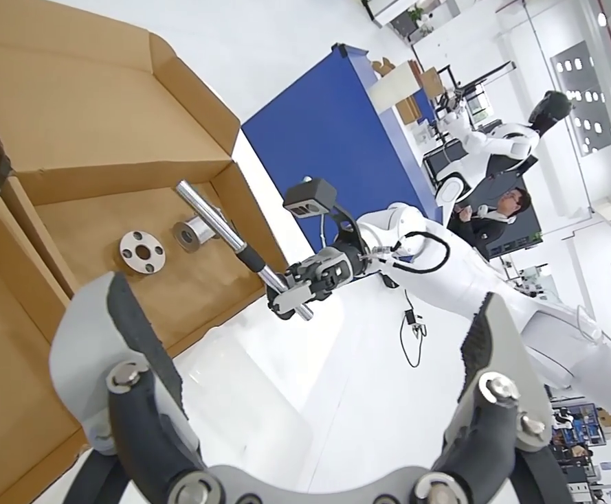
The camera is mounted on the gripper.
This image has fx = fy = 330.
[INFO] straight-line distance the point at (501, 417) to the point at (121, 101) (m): 0.54
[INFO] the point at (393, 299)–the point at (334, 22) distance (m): 3.82
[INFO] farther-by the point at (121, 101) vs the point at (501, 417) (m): 0.39
